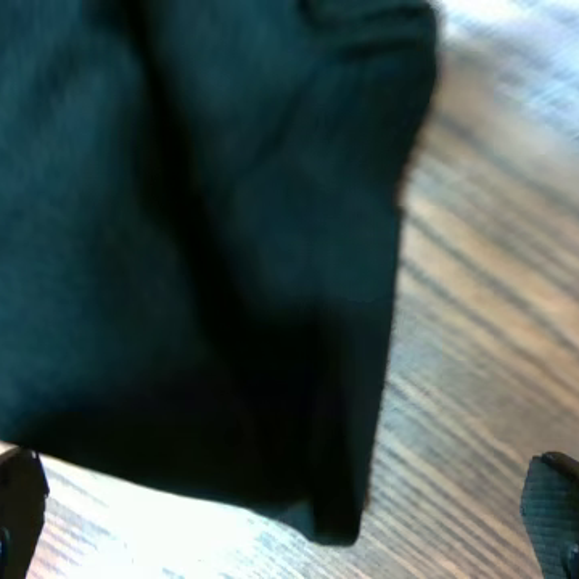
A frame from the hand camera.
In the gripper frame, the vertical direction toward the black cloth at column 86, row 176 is up.
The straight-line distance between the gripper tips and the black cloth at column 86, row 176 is 10 centimeters.
